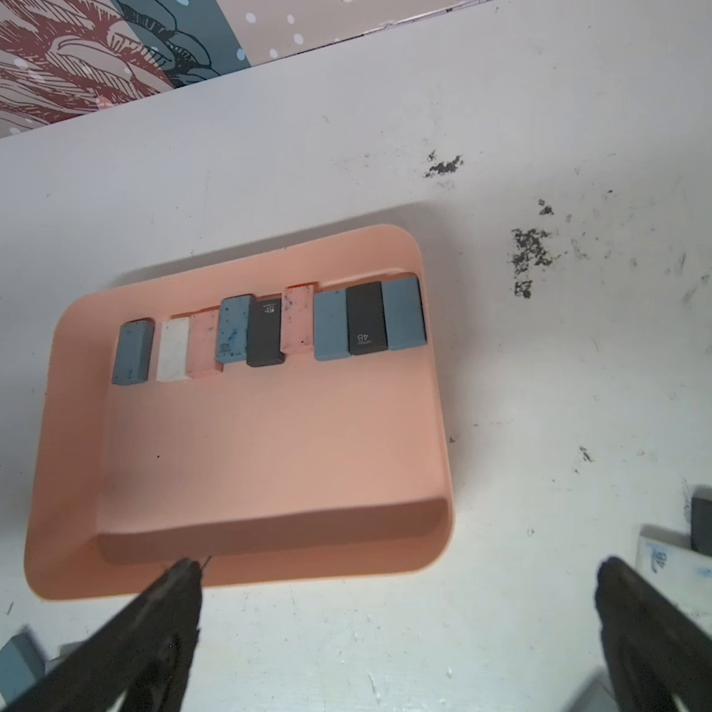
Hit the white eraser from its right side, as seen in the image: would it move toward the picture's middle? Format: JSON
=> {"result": "yes"}
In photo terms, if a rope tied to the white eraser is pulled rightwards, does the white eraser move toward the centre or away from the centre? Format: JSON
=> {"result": "away from the centre"}
